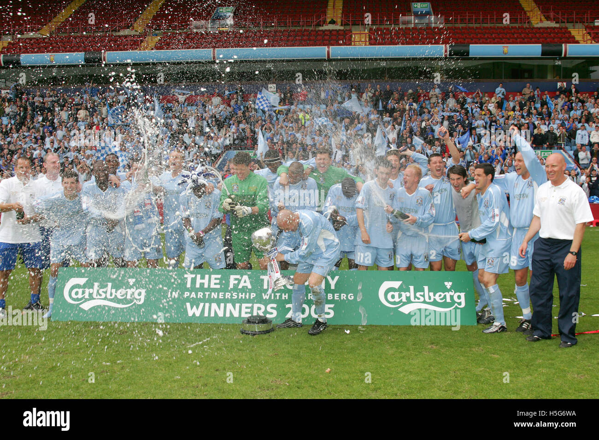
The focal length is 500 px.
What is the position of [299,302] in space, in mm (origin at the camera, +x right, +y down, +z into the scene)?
(-3, 991, 5996)

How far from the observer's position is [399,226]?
21.8 feet

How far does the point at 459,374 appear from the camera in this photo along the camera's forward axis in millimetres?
4535

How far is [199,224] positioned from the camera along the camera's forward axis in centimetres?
695

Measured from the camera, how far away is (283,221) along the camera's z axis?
17.9 ft

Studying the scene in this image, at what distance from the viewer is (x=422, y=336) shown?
571 cm

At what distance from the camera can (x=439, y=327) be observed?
19.6 ft

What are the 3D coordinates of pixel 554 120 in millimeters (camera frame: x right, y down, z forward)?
(10125, -3960, 19875)

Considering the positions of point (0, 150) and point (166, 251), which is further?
point (0, 150)

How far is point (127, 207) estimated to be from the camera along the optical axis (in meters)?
6.78

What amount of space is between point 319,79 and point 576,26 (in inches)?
512

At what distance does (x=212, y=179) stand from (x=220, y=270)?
2.38 metres

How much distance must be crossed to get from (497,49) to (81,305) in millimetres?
20504

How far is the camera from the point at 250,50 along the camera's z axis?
20.6 meters

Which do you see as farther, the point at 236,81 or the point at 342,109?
the point at 236,81

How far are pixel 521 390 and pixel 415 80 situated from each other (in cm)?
1953

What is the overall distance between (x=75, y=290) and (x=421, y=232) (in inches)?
176

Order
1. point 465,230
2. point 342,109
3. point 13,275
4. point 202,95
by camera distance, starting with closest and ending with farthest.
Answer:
point 465,230 → point 13,275 → point 342,109 → point 202,95

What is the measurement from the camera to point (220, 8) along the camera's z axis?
25938 mm

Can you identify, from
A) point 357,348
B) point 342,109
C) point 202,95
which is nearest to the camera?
point 357,348

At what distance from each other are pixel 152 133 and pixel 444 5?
16672mm

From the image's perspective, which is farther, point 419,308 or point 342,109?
point 342,109

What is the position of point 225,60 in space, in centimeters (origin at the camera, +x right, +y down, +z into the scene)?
(-312, -668, 2102)
